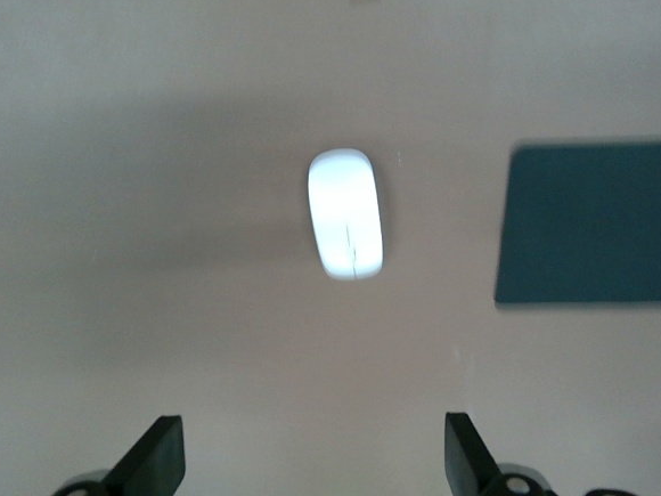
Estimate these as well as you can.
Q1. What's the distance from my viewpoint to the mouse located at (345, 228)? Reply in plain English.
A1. The camera is separated from the mouse located at (345, 228) by 399mm.

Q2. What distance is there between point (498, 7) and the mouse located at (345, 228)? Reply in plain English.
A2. Taking depth into account, point (498, 7) and the mouse located at (345, 228) are 209mm apart.

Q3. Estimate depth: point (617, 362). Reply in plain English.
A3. From the viewpoint of this photo, point (617, 362) is 448mm away.

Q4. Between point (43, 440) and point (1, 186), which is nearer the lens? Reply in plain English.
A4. Checking point (1, 186) against point (43, 440), the one with less depth is point (1, 186).

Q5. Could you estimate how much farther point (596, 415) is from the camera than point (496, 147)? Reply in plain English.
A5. From the viewpoint, point (596, 415) is farther than point (496, 147) by approximately 117mm.

